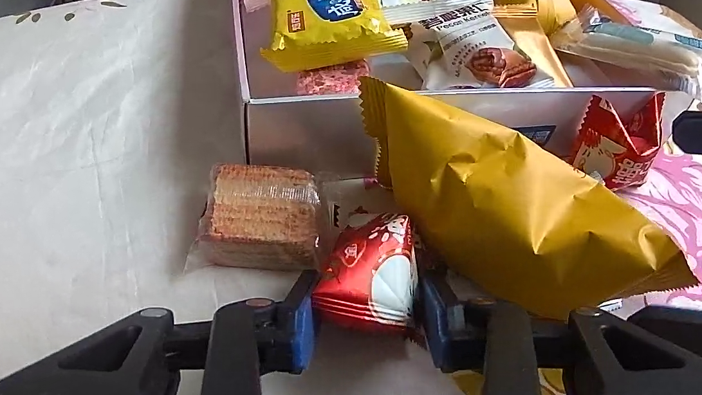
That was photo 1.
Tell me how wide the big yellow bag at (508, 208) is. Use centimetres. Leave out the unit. 4.8
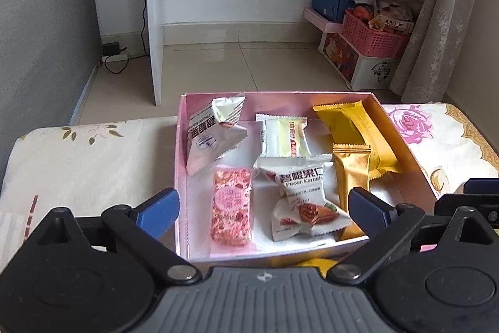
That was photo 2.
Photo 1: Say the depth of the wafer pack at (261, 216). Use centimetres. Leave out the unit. 16.6
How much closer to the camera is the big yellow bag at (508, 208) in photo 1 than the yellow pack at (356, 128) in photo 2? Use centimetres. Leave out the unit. 16.9
